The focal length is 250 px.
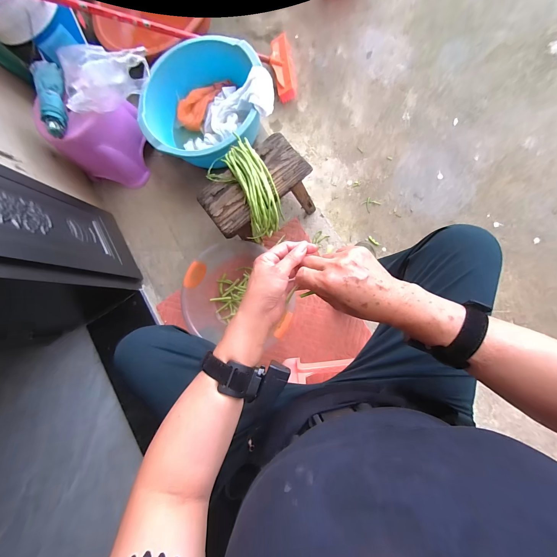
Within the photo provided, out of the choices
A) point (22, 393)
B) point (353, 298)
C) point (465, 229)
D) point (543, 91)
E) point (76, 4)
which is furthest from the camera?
point (543, 91)

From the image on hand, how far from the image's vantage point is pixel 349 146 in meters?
0.85

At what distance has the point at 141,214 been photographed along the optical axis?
0.79 m

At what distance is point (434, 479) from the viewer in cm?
15.7

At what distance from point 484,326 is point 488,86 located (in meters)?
0.90

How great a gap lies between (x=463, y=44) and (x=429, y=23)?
12.5 centimetres

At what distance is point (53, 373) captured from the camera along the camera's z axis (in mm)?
712

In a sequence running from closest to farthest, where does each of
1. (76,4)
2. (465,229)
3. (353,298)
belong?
(353,298)
(465,229)
(76,4)

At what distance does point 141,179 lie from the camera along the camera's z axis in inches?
31.09

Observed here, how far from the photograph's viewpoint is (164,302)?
30.75 inches

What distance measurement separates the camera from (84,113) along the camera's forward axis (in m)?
0.62

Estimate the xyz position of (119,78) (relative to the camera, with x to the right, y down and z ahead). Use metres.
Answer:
(-0.389, -0.487, 0.618)

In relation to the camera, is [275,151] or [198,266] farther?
[198,266]

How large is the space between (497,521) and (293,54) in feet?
3.68

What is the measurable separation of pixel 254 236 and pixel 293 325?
0.30m

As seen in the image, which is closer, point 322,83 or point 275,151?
point 275,151

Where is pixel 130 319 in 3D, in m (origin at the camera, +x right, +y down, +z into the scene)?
(-0.438, 0.121, 0.751)

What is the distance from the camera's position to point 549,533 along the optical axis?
12.9 centimetres

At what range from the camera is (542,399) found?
0.735 ft

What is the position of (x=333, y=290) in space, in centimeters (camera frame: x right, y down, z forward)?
(6.1, 1.3, 28.3)

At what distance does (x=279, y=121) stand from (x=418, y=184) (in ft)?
1.68

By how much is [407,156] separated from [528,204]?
1.273 feet
